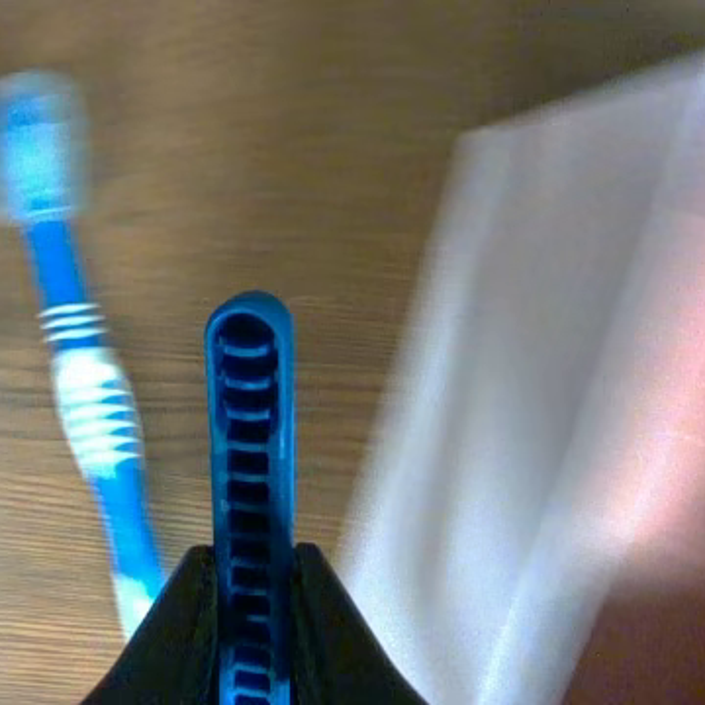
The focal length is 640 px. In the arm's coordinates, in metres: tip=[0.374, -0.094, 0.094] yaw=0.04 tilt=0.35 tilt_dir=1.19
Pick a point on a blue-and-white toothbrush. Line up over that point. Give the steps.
Blue-and-white toothbrush: pixel (34, 118)
Spot straight below the gripper: (254, 578)
Error right in the picture ≈ -0.047 m
Error up in the picture ≈ 0.085 m
Picture right, in the arm's axes = (cos(yaw), sin(yaw)) = (cos(0.04), sin(0.04)) = (0.999, 0.040)
Picture up, in the arm's axes = (-sin(yaw), cos(yaw)) = (-0.040, 0.999)
Move = error right × picture right + error up × picture up = -0.047 × (0.999, 0.040) + 0.085 × (-0.040, 0.999) = (-0.050, 0.083) m
Goal = tip + move = (0.374, -0.094) + (-0.050, 0.083) = (0.324, -0.011) m
Distance to move = √((-0.050)² + 0.083²) = 0.097 m
Lined up before the move (within 0.02 m)? 0.097 ≥ 0.02, so no
